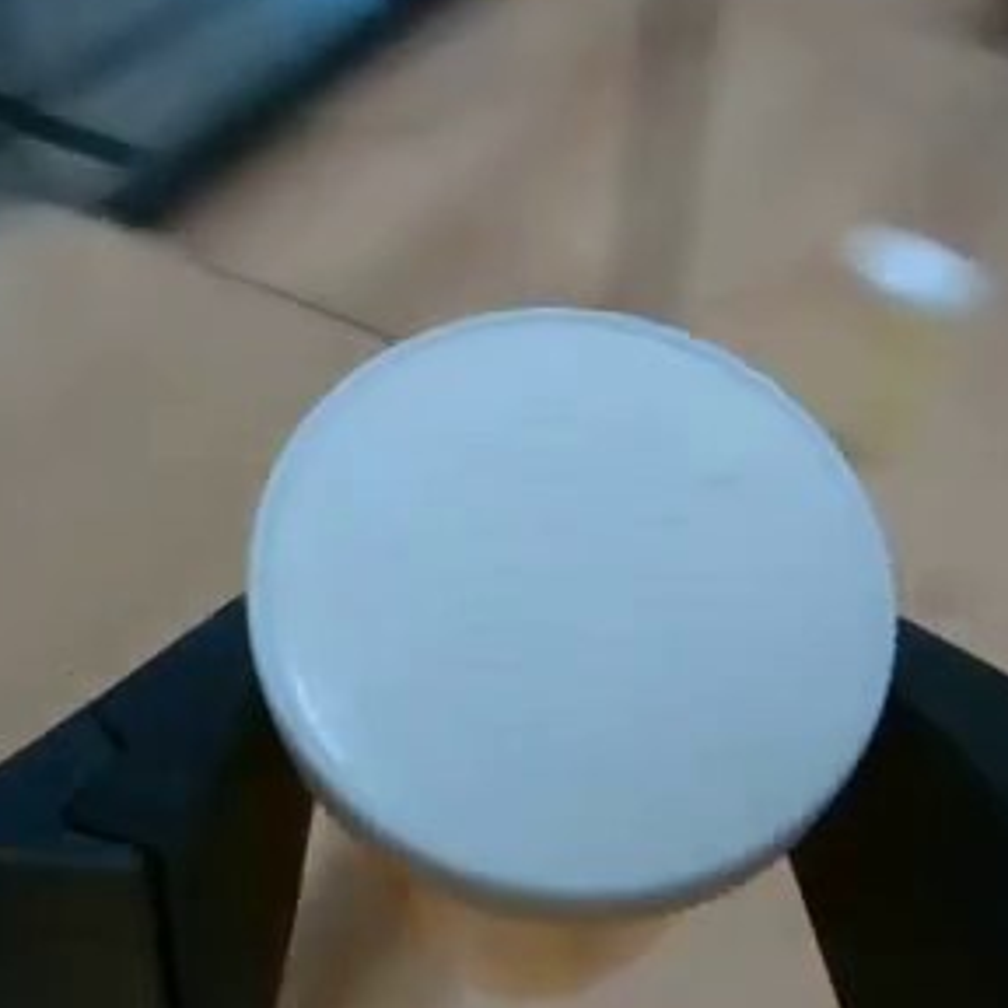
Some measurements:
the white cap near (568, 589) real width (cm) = 4.5
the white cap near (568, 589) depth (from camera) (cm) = 7.9
